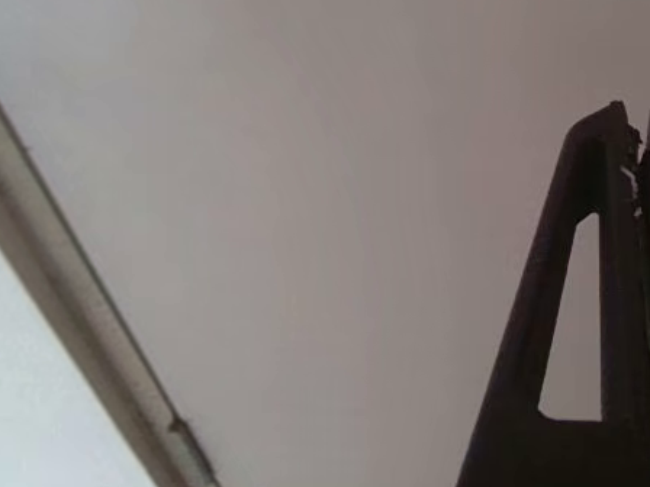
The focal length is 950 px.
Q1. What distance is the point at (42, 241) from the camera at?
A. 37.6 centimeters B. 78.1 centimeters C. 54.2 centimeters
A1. B

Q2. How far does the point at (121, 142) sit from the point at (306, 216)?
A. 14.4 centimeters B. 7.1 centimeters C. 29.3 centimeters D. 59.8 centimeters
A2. A

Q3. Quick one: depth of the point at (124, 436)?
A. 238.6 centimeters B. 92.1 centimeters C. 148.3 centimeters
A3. B

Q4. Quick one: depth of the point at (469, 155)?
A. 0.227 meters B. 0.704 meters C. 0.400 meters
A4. B

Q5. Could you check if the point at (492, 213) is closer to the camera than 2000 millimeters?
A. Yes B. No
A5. A

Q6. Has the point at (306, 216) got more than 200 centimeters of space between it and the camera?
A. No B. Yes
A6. A

